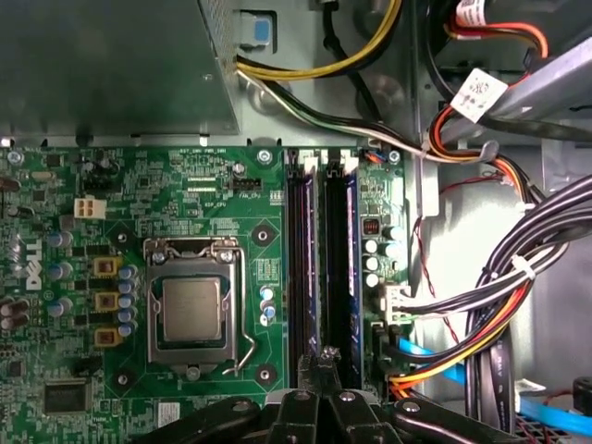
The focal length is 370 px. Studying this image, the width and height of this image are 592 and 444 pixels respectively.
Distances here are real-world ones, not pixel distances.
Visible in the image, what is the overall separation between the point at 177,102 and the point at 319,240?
0.318ft

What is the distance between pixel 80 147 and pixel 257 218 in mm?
103

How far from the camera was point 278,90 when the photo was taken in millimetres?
192

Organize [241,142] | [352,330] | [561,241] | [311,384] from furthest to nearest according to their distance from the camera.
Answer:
[241,142] → [352,330] → [561,241] → [311,384]

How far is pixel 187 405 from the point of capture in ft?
0.638

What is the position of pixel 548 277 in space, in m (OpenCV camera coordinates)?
(0.160, 0.032, 0.229)

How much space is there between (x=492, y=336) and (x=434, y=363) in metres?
0.027

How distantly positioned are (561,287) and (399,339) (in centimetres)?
12.5

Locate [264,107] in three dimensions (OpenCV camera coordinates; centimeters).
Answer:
(-1.8, -6.9, 21.3)

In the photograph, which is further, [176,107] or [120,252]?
[120,252]

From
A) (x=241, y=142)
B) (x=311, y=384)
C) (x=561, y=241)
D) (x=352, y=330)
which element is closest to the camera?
(x=311, y=384)

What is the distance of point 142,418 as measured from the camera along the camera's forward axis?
0.193m

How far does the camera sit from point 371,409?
9.7 cm

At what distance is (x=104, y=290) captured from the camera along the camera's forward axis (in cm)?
19.3

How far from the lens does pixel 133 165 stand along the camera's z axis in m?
0.198

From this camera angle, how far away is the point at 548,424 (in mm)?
170

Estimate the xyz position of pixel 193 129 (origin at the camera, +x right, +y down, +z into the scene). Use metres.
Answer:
(-0.055, -0.053, 0.198)

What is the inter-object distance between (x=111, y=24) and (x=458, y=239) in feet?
0.669

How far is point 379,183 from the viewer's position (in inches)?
8.11

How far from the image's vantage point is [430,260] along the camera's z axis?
219 mm

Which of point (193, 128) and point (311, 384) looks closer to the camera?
point (311, 384)

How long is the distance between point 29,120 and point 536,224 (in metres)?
0.241

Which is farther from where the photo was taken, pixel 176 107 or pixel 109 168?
pixel 109 168
